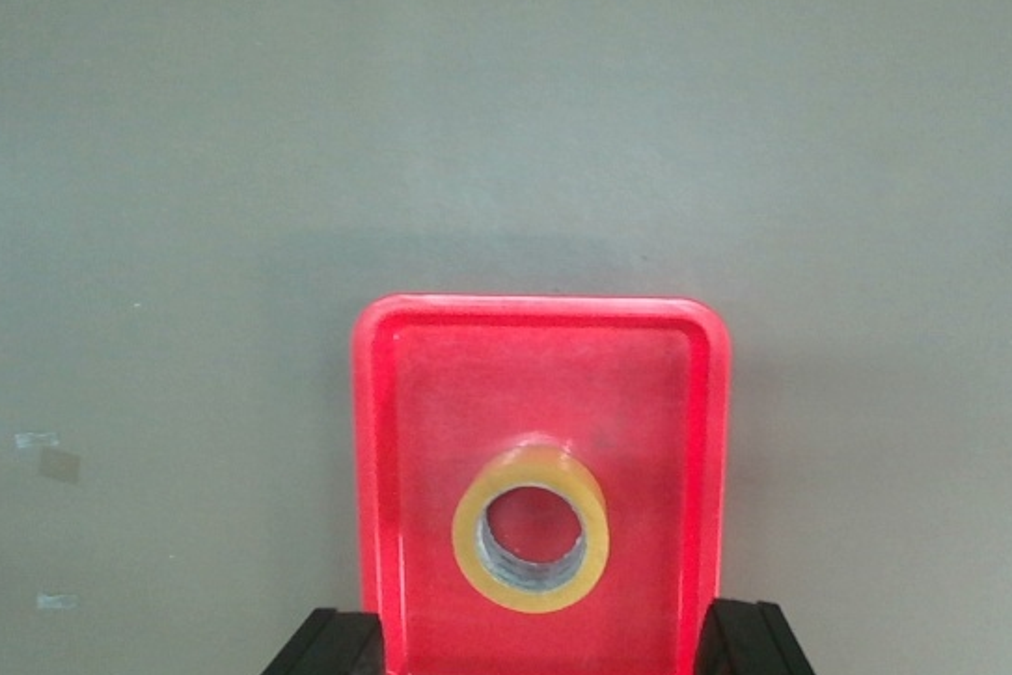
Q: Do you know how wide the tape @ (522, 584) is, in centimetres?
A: I'd put it at 10.8 centimeters.
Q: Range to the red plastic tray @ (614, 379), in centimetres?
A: It's roughly 53.6 centimeters from the lens.
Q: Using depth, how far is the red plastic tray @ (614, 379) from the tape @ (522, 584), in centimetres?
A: Somewhere around 16.3 centimeters.
